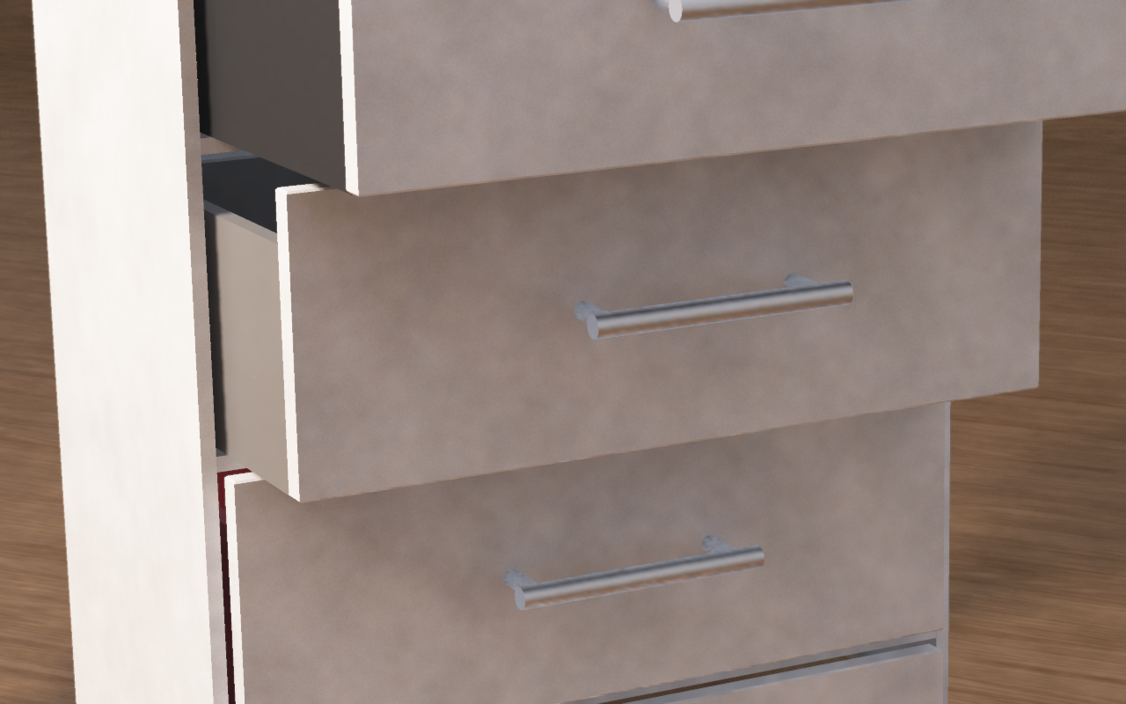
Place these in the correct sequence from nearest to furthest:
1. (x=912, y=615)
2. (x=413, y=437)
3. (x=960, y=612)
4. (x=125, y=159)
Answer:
(x=413, y=437) → (x=125, y=159) → (x=912, y=615) → (x=960, y=612)

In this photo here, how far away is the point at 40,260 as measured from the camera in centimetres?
390.9

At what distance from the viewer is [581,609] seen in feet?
4.807

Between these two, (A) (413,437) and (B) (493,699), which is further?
(B) (493,699)

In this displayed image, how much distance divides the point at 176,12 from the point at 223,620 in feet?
0.896

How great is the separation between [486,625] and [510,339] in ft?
0.574

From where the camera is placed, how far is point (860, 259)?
140.1 cm

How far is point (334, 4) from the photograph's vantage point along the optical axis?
1203 millimetres

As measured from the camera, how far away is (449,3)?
120.0 centimetres

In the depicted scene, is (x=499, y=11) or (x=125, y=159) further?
(x=125, y=159)

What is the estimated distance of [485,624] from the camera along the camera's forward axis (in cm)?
144.3

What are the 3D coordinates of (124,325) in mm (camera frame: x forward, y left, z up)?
(1450, 204, 12)

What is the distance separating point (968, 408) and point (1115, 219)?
0.977m

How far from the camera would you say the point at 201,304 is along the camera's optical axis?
1.360 m

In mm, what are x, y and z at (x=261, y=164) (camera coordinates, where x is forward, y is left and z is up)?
(1493, 144, 90)

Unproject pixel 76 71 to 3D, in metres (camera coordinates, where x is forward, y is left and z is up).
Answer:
(1.467, 0.228, 0.132)

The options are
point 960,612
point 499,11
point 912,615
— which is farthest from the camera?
point 960,612

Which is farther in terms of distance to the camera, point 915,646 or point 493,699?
point 915,646

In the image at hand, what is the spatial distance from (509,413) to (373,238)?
0.103 m

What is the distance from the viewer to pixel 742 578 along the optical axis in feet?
4.927

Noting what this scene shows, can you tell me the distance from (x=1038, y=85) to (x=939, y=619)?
0.337m

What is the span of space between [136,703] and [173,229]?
265 mm

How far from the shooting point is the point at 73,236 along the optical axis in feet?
4.937
